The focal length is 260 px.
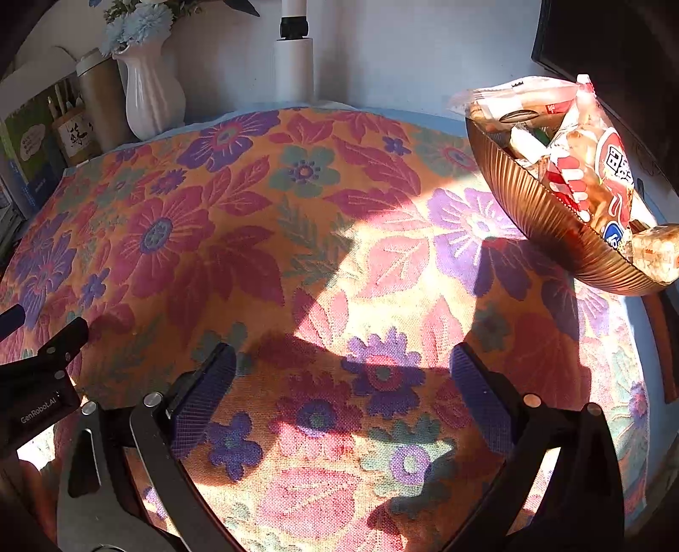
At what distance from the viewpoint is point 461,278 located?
0.15 metres

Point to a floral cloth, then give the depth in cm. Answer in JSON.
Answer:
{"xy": [296, 238], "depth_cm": 16.6}

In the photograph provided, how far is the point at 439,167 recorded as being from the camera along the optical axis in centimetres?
22.8

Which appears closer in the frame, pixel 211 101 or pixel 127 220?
pixel 127 220

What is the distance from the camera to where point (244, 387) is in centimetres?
11.0

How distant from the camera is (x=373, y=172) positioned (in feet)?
0.70

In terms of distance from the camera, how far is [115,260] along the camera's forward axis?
0.491ft

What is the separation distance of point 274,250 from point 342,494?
139 mm

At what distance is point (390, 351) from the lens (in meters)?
0.12

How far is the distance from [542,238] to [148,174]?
1.207 ft

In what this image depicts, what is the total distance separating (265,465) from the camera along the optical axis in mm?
89

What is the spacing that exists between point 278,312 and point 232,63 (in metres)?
0.38

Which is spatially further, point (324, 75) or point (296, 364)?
point (324, 75)

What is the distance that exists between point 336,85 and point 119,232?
0.35m

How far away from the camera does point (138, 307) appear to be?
0.13m

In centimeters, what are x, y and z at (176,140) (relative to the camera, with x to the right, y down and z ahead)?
(-20.2, -16.4, 24.8)

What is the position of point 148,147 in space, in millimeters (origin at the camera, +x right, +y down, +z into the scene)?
(-251, -164, 246)

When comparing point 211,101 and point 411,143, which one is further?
point 211,101
